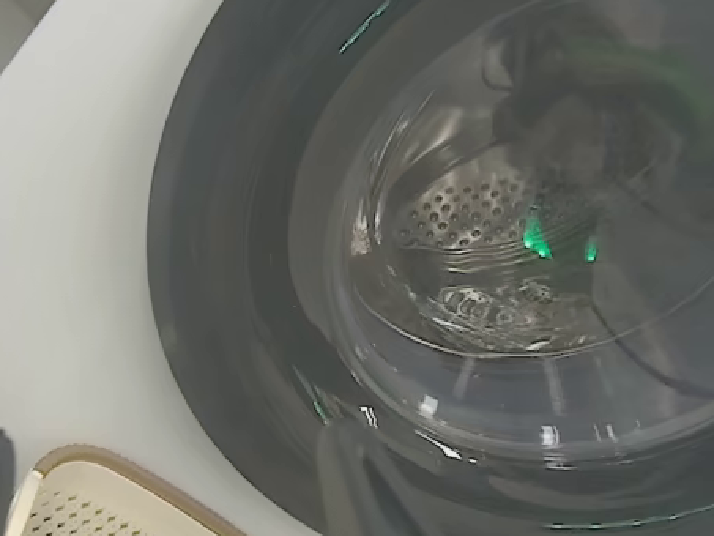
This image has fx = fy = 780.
<question>Tell me if the door at pixel column 252, row 156 is beyond 0.7 m from the camera.
(A) Yes (B) No</question>
<answer>B</answer>
<question>Which one is closer up, point column 37, row 360 or point column 51, row 82?
(A) point column 37, row 360 (B) point column 51, row 82</question>
<answer>B</answer>
<question>Which is farther out, point column 664, row 516 or point column 566, row 43?
(A) point column 566, row 43 (B) point column 664, row 516</question>
<answer>B</answer>
